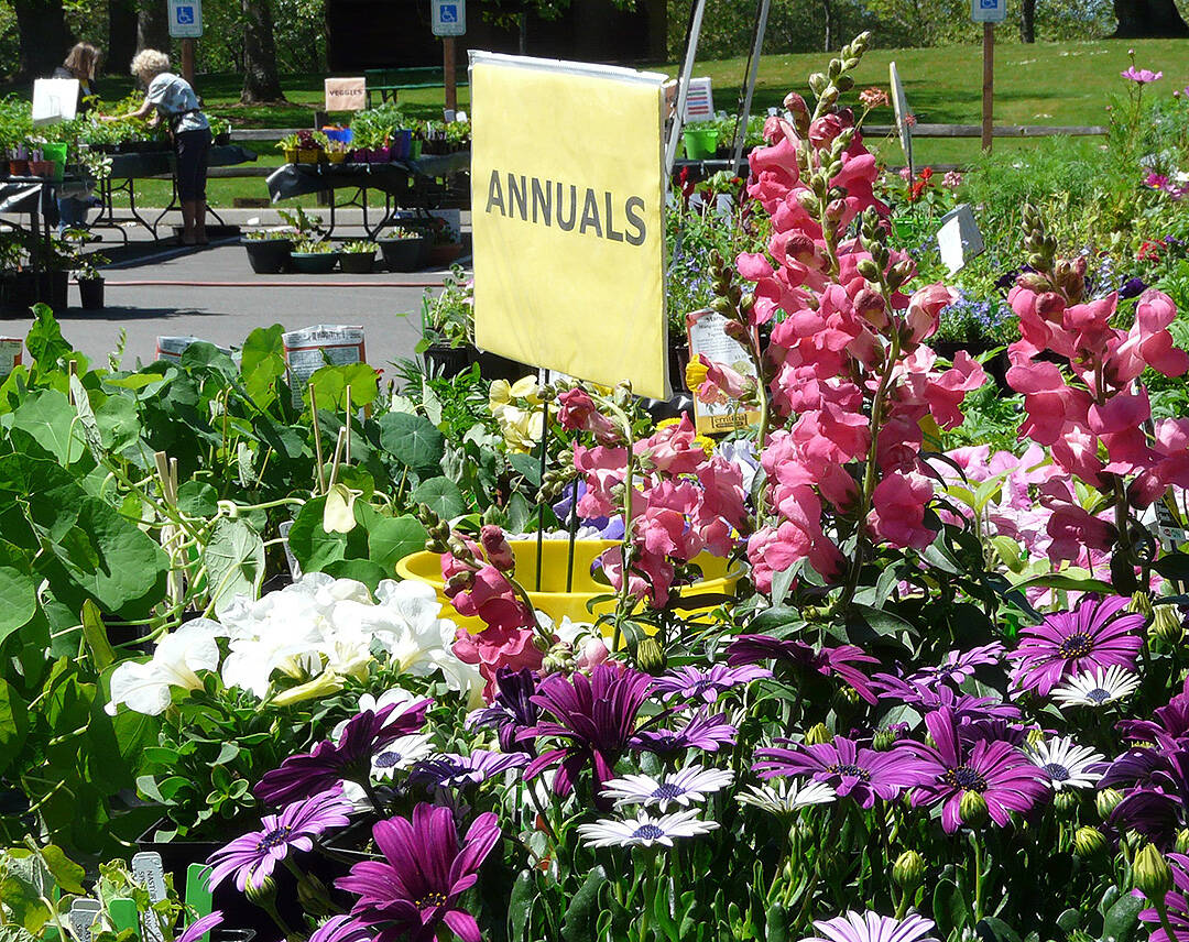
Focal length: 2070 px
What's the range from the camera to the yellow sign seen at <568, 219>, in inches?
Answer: 72.9 in.
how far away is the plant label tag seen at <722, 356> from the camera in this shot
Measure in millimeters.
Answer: 2286 mm.
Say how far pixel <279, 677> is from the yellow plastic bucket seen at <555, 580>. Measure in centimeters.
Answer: 28.3 cm.
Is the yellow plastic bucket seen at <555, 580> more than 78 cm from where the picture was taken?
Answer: Yes.
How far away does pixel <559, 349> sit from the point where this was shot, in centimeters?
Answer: 187.9 cm.
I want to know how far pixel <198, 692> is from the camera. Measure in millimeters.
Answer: 1727 mm.
